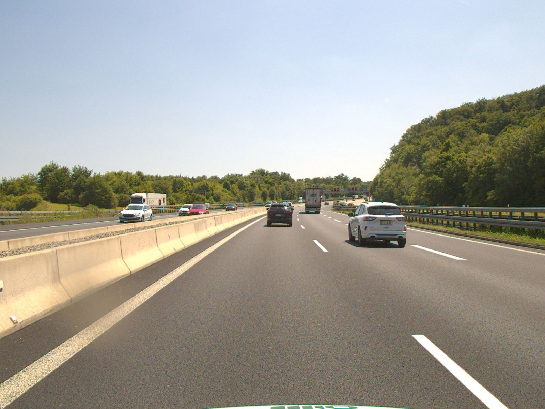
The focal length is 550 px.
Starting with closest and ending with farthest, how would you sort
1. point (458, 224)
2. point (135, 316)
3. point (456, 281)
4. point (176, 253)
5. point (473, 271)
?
point (135, 316) < point (456, 281) < point (473, 271) < point (176, 253) < point (458, 224)

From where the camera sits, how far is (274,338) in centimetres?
642

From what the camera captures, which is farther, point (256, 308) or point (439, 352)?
point (256, 308)

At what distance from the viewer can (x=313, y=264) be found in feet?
47.9

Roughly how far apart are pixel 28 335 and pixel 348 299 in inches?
192

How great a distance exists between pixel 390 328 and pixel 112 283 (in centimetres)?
575

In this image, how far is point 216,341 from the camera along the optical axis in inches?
245

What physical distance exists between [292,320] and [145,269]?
20.9ft

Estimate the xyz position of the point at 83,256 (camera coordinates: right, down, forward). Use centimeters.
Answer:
(-324, 84, 950)

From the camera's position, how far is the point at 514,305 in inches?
336

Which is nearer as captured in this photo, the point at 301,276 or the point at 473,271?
the point at 301,276

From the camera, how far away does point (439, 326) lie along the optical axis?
706 centimetres

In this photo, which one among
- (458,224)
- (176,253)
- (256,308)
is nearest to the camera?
(256,308)

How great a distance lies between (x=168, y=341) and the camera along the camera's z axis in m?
6.11

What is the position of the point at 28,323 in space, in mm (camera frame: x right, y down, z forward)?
(-3000, 1394, 6828)

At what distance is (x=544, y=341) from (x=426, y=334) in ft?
4.36

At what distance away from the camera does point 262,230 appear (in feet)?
105

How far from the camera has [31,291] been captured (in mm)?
7362

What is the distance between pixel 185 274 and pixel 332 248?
27.9 ft

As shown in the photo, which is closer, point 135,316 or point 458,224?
point 135,316

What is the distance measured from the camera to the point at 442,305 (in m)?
8.64

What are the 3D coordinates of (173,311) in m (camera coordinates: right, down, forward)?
(-1.41, 1.45, 7.91)

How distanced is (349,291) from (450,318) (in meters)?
2.39
